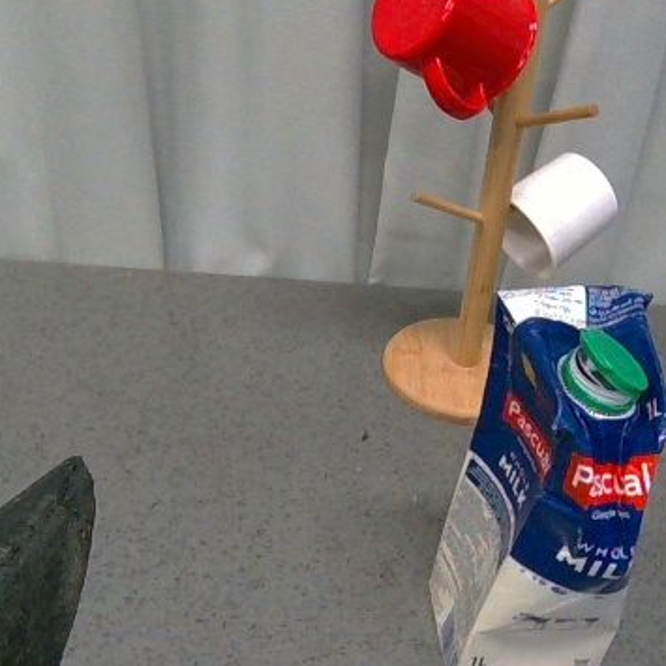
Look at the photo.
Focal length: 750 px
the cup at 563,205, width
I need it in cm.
Best guess: 6.3 centimetres.
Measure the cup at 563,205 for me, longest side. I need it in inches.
Somewhere around 3.6 inches.
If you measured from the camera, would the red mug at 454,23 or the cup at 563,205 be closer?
It looks like the red mug is nearer.
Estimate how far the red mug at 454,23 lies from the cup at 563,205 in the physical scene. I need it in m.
About 0.168 metres.
